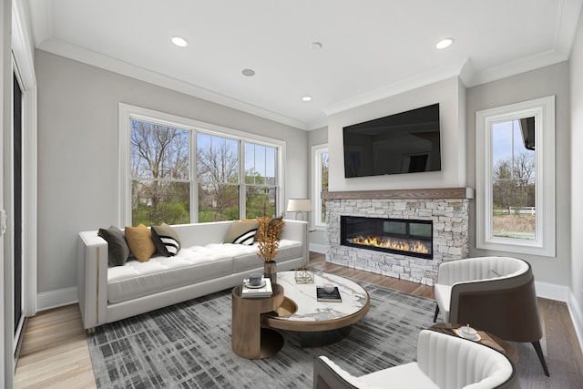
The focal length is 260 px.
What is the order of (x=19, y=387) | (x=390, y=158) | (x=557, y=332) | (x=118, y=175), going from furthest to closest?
(x=390, y=158)
(x=118, y=175)
(x=557, y=332)
(x=19, y=387)

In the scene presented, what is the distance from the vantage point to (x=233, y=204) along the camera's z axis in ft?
14.8

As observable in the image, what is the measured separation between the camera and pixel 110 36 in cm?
269

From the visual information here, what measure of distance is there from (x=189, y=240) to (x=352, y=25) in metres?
3.16

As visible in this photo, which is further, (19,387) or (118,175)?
(118,175)

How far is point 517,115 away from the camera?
3250 mm

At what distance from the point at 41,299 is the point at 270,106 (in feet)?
12.9

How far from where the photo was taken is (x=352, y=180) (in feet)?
14.5

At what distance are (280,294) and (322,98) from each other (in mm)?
3348

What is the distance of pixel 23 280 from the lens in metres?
2.49

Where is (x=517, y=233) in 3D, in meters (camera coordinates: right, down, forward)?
(2.81, 0.49, 3.27)

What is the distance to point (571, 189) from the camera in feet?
9.07

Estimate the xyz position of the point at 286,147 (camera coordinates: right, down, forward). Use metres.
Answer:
(-0.10, -0.95, 5.30)

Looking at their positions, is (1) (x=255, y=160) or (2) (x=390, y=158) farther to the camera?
(1) (x=255, y=160)

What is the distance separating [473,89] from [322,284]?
3288mm

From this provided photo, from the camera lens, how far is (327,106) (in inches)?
181

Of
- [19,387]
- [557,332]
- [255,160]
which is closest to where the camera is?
[19,387]

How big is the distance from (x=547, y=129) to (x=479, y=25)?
152 centimetres

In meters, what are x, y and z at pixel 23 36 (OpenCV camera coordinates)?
(-1.93, -1.14, 1.90)

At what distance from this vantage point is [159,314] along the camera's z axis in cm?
254

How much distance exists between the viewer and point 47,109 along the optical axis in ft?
8.92

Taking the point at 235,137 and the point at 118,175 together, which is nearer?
the point at 118,175

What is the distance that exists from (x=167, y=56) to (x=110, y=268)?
2.39m
